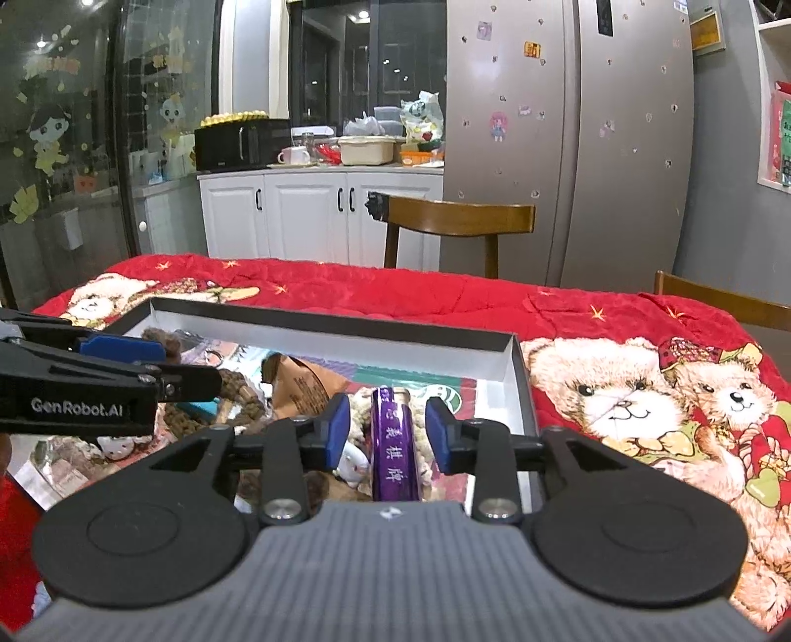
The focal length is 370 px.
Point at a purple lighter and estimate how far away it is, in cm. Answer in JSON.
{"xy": [394, 464], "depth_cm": 15.8}
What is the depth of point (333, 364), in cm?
26.6
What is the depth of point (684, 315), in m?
0.34
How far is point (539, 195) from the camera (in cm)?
113.0
